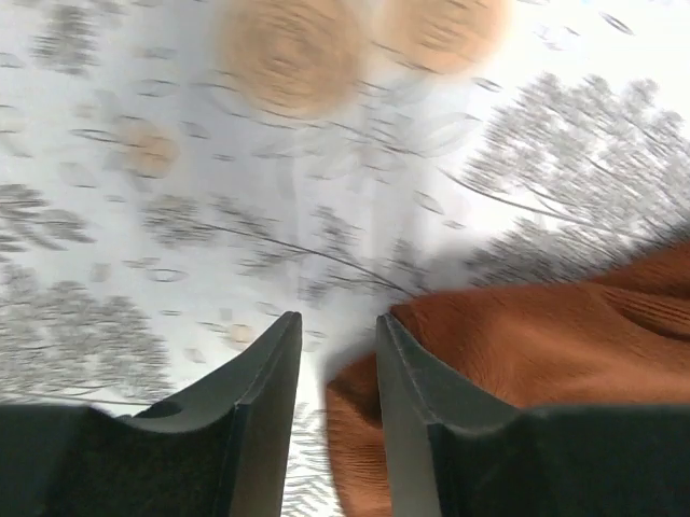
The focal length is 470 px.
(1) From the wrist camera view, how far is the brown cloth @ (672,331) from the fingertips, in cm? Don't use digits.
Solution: Eleven centimetres
